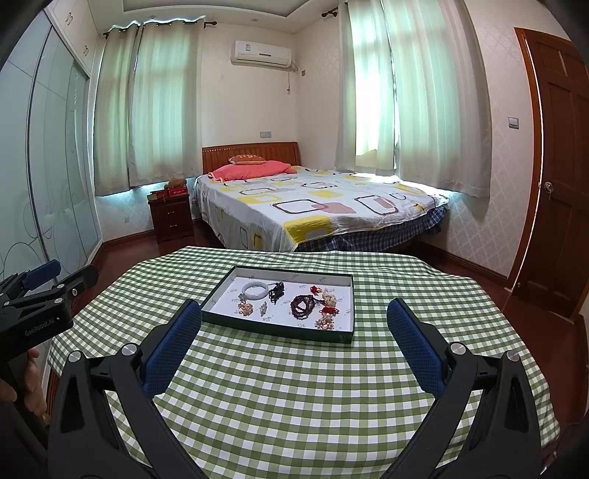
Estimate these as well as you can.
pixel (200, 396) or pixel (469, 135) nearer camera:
pixel (200, 396)
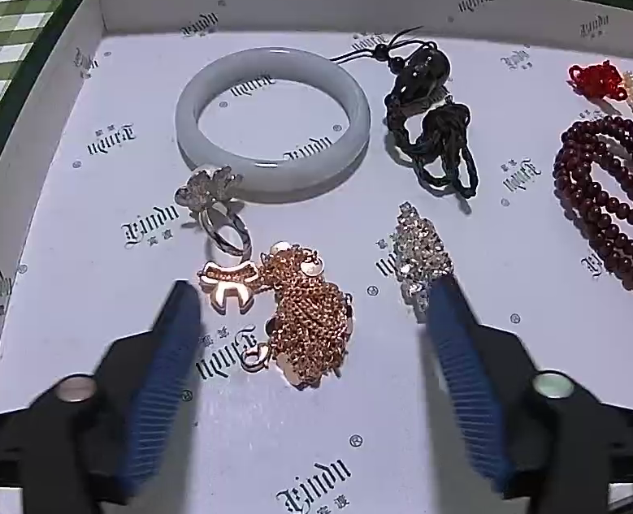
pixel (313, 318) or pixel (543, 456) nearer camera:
pixel (543, 456)
